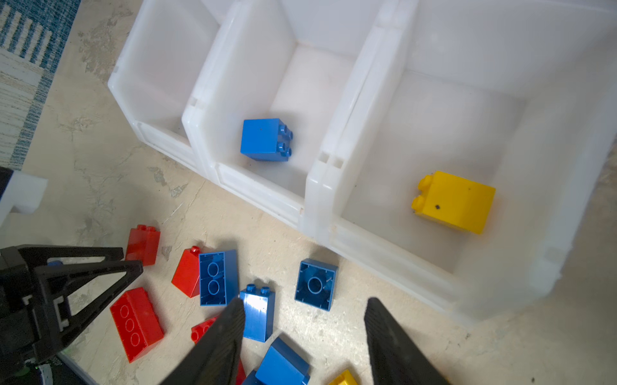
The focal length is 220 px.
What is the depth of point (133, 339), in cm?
23.9
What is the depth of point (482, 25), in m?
0.136
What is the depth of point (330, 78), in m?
0.228
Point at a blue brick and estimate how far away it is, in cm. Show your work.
Position in the image: (318, 273)
Endpoints: (297, 281), (333, 287)
Span in the image = sqrt((333 - 297)**2 + (287 - 281)**2) = 36 px
Real span ~ 3.3 cm
Distance from the camera = focal length * real span / span in the image = 220 * 3.3 / 36 = 20.2 cm
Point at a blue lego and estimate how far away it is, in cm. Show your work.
Position in the image: (266, 134)
Endpoints: (242, 138), (291, 140)
Span in the image = sqrt((291 - 242)**2 + (140 - 138)**2) = 49 px
Real span ~ 4.8 cm
Distance from the camera = focal length * real span / span in the image = 220 * 4.8 / 49 = 21.6 cm
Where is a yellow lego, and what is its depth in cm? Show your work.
Position in the image: (455, 201)
Endpoints: (445, 224), (460, 177)
Span in the image = sqrt((460 - 445)**2 + (224 - 177)**2) = 49 px
Real span ~ 3.3 cm
Distance from the camera = focal length * real span / span in the image = 220 * 3.3 / 49 = 14.8 cm
